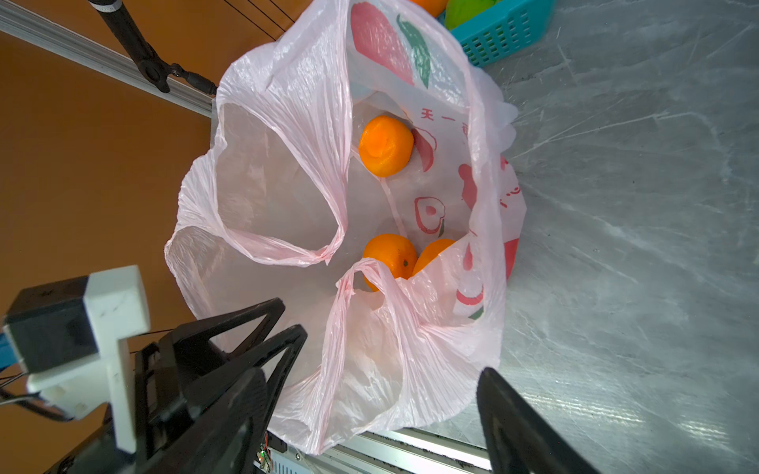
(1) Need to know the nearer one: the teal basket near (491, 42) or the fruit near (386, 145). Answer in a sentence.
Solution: Of the teal basket near (491, 42) and the fruit near (386, 145), the lower depth value goes to the teal basket.
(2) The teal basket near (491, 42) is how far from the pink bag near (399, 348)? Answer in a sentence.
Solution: The straight-line distance between the pink bag near (399, 348) and the teal basket near (491, 42) is 29.1 cm.
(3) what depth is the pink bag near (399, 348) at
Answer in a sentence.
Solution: The camera sees the pink bag near (399, 348) at a depth of 19.5 cm.
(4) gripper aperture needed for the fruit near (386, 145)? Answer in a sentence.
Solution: The real width of the fruit near (386, 145) is roughly 7.1 cm.
